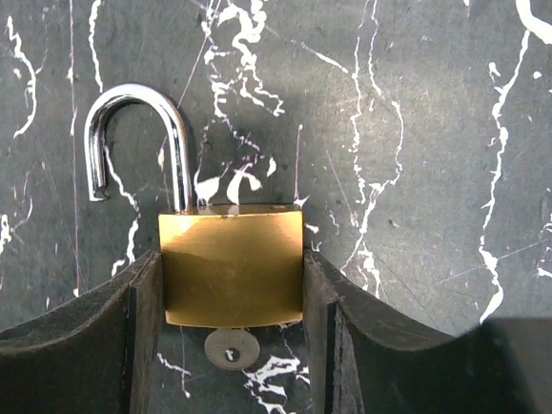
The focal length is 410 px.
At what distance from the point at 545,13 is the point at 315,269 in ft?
0.371

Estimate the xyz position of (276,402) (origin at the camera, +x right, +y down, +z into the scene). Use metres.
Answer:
(0.000, 0.078, 0.164)

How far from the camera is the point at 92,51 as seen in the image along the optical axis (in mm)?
139

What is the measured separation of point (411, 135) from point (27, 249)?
5.80 inches

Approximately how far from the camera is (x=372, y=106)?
0.471 feet

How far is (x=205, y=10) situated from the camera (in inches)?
5.42

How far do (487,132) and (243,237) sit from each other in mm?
91

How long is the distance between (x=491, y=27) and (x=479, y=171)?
48 millimetres

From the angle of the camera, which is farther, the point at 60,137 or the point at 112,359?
the point at 60,137

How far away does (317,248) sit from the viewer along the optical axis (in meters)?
0.152

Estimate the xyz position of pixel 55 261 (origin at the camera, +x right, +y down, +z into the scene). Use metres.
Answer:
(-0.084, 0.021, 0.153)

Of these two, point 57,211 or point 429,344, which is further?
point 57,211

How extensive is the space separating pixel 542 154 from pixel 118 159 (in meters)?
0.149

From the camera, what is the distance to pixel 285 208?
0.142m

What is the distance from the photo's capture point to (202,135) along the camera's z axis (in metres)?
0.145

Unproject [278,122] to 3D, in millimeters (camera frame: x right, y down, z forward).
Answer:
(1, -29, 144)

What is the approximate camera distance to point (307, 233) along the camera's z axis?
151 mm

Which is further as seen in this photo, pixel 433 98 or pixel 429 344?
pixel 433 98

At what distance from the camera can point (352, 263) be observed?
153 millimetres

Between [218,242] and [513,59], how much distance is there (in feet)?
0.378

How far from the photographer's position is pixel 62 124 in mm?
144
